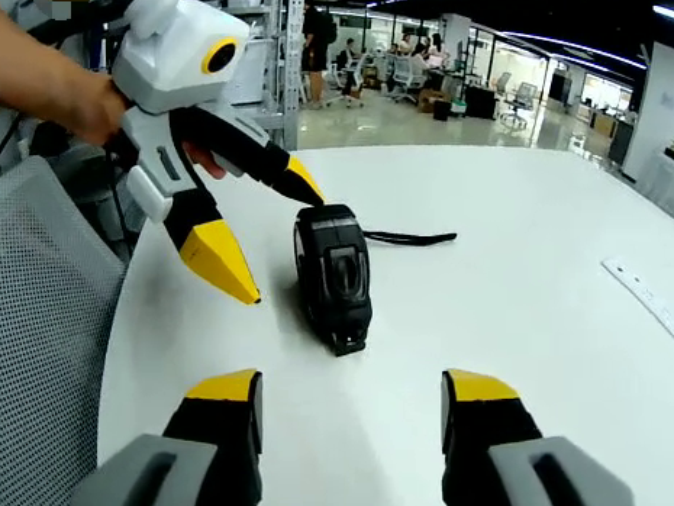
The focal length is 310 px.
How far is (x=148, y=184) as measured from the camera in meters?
0.129

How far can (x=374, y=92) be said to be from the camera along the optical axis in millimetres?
5041

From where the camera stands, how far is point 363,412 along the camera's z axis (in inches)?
7.25

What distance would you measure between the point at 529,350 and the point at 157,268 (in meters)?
0.364

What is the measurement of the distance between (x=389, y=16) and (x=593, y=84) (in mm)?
4483

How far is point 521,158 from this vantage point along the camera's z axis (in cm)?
63.1

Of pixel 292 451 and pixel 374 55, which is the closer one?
pixel 292 451

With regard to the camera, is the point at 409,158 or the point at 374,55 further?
the point at 374,55

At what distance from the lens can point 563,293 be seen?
0.269 metres

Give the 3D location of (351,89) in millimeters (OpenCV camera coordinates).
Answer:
(197, -2489, 4195)

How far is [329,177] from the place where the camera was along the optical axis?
1.520 feet

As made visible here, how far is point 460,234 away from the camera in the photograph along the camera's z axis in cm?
35.4

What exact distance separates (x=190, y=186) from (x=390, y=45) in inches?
254.66

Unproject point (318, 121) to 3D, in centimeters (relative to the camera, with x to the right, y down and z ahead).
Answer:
(-24.8, -161.9, 352.9)

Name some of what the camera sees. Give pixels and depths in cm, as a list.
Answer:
- tape measure (332, 274): 20.0 cm

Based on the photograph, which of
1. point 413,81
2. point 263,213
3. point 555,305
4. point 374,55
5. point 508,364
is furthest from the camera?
point 374,55

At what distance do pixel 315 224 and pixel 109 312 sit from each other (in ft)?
0.801

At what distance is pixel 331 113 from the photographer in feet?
12.638
